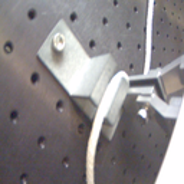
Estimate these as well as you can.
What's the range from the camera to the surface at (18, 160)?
90 millimeters
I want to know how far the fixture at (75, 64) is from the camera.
113 millimeters
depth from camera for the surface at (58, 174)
108 millimeters
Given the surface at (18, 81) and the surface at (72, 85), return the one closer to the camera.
The surface at (18, 81)
